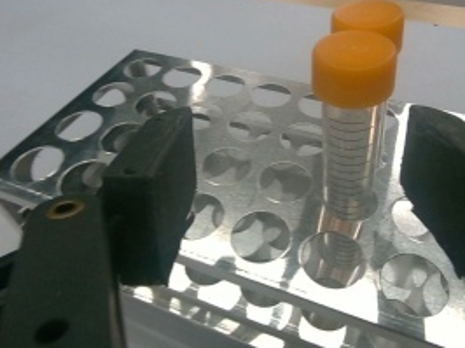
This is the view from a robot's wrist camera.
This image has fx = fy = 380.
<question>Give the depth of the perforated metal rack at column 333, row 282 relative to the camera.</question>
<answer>107 millimeters</answer>
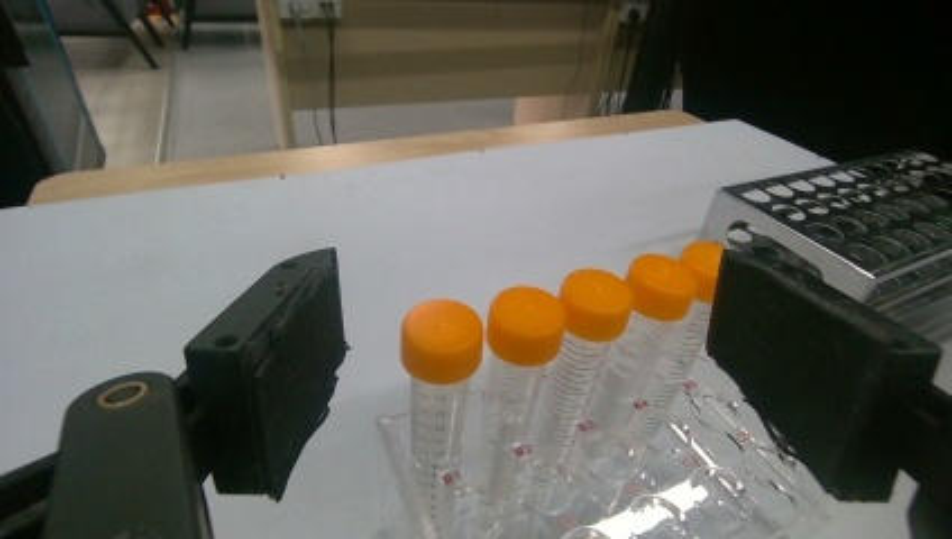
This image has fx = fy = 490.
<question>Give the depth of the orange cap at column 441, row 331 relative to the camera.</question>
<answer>119 millimeters</answer>
